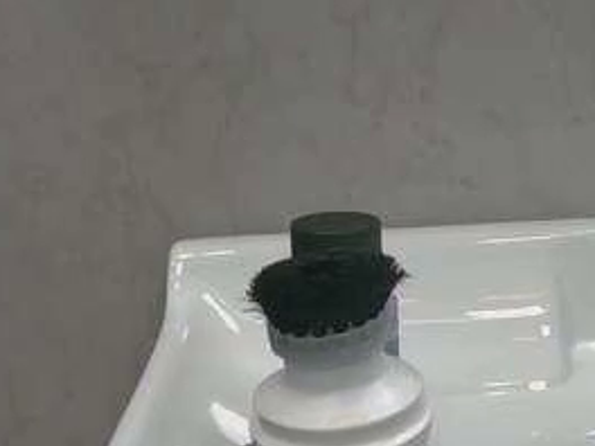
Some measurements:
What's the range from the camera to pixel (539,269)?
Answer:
491 mm
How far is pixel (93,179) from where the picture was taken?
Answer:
517 mm
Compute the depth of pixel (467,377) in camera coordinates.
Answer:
462 mm
